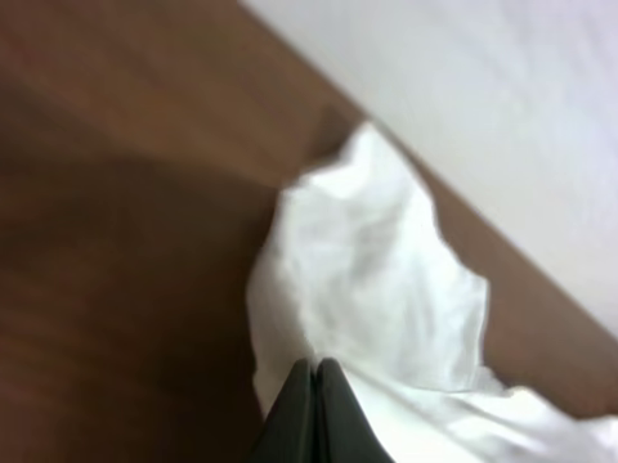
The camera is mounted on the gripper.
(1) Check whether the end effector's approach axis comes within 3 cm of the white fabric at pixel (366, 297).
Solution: no
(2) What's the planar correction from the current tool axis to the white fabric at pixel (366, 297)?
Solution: Right by 0.026 m and down by 0.067 m.
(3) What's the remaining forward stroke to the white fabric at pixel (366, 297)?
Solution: About 0.128 m.
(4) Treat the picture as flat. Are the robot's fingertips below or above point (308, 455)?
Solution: Above.
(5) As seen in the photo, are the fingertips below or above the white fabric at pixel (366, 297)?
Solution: Below.
